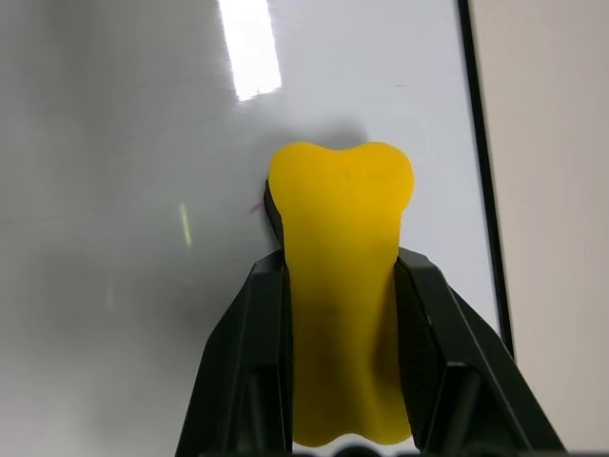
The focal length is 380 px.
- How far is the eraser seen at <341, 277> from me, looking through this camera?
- 82 millimetres
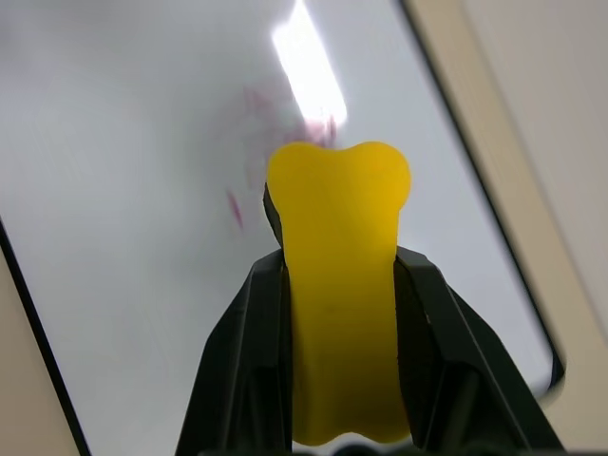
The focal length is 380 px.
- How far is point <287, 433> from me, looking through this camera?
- 67 millimetres
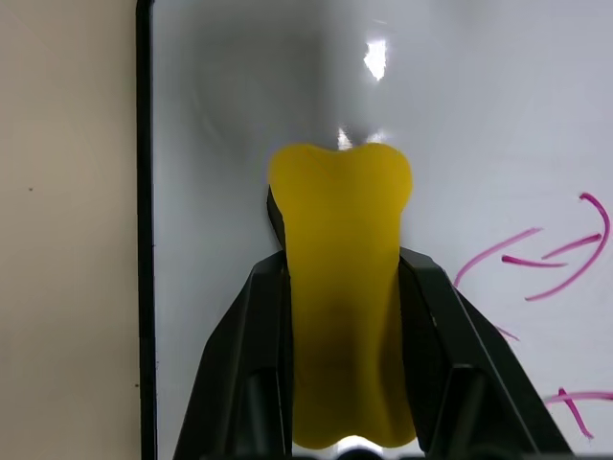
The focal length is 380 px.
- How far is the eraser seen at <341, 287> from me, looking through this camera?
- 80 millimetres
